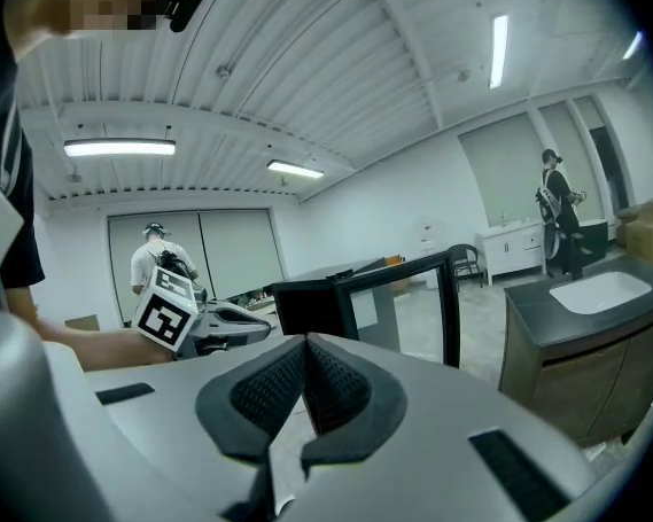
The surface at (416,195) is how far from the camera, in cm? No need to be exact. It's 315 cm away.
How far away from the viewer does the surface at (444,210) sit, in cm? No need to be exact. 288 cm.
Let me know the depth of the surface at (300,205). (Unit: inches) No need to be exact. Estimated at 196 in.
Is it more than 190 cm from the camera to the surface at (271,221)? Yes.
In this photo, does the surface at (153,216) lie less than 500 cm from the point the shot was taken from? Yes.
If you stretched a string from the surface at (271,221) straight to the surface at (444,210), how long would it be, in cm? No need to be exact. Best guess: 399 cm.
